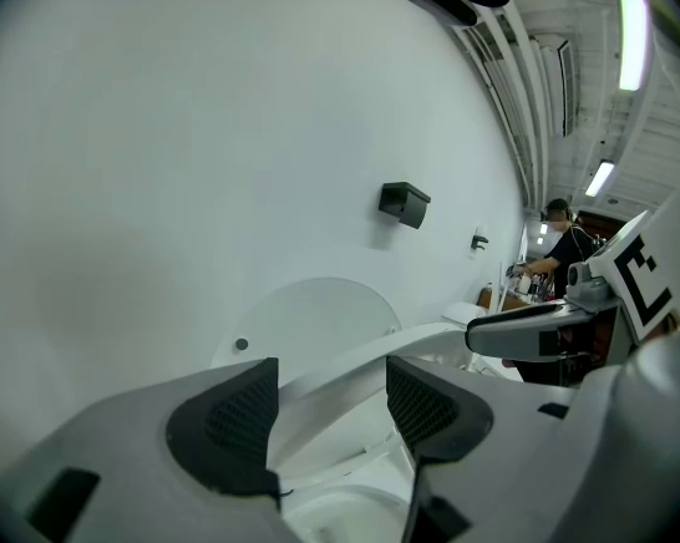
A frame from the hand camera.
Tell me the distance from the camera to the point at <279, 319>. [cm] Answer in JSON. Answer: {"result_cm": 23.2}
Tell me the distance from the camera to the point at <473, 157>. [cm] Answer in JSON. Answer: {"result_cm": 104.3}
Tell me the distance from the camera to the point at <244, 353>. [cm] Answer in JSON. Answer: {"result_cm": 21.0}
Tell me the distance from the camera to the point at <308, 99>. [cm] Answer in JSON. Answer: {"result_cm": 39.6}
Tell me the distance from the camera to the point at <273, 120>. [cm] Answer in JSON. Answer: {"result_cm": 37.1}
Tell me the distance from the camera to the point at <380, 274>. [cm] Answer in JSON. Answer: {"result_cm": 75.0}
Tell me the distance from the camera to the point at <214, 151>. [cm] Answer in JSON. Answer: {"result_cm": 32.3}
